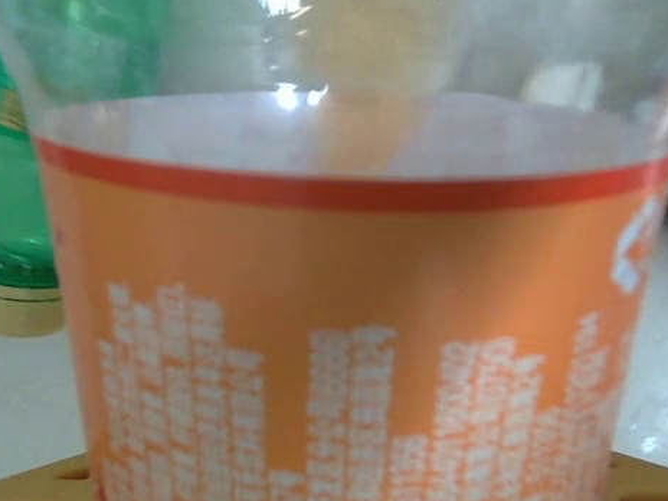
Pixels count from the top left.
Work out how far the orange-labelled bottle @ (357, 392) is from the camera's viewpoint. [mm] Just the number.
51
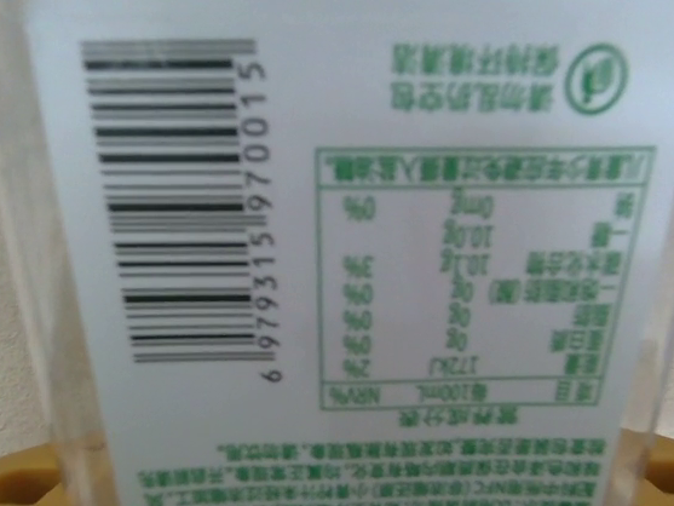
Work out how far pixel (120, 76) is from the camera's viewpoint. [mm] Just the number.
42
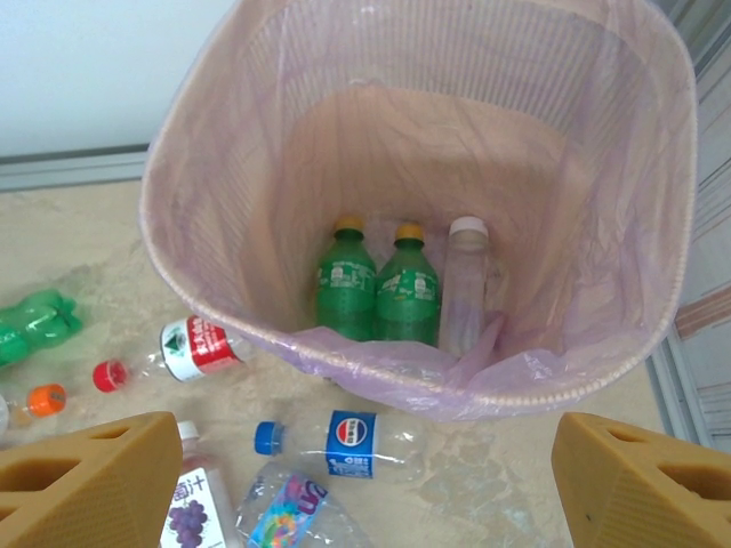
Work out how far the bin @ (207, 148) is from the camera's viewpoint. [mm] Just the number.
251
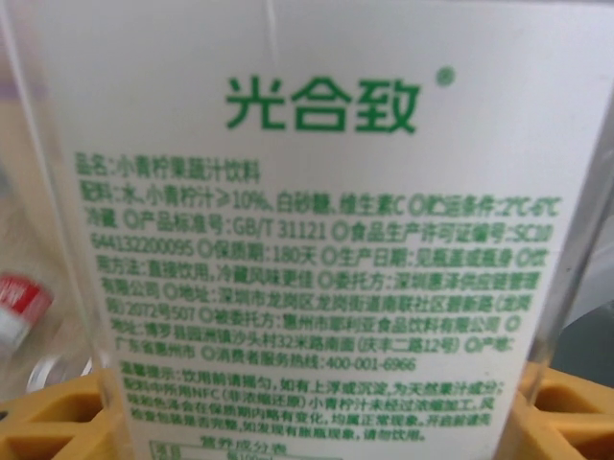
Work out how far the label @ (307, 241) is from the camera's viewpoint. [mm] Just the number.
50
